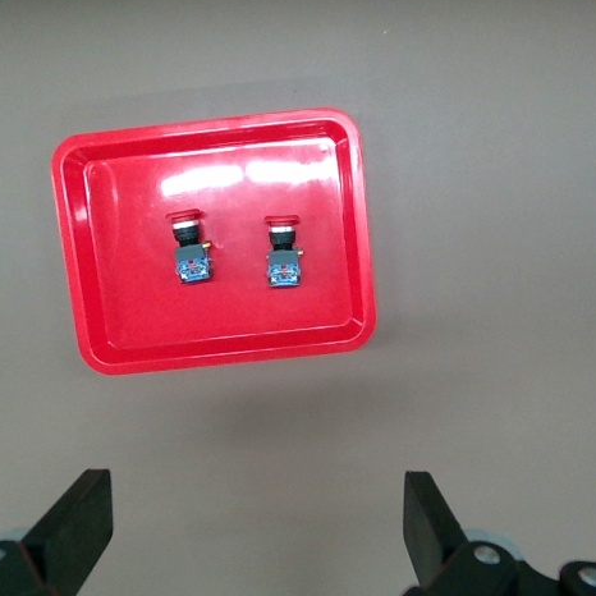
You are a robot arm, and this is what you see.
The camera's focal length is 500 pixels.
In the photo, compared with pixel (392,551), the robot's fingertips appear higher.
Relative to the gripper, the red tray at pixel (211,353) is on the left.
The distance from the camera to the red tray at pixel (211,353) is 55.0 cm.
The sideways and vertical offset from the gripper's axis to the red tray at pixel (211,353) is 7.8 cm to the left and 3.7 cm down.
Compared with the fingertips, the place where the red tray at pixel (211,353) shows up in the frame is higher.
